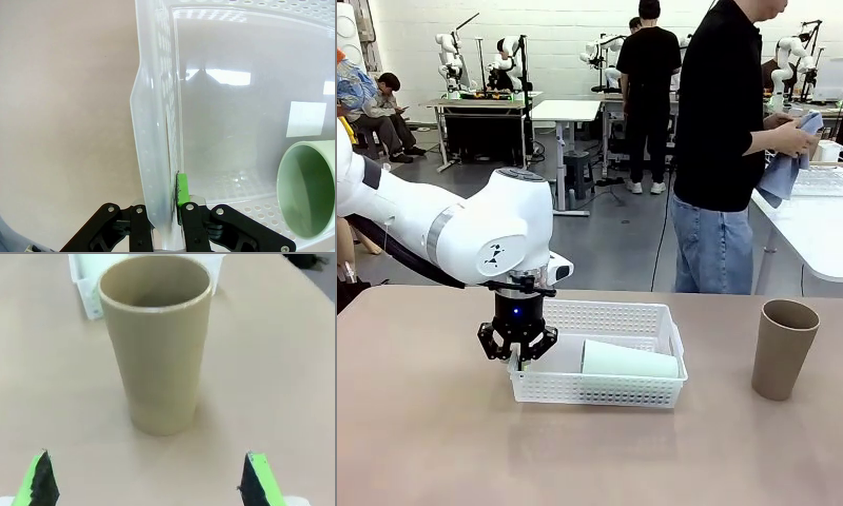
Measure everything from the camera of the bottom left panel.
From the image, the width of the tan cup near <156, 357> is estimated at 7.2 cm.
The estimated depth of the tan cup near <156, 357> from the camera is 25.4 cm.
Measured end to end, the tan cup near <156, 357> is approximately 16.8 cm.
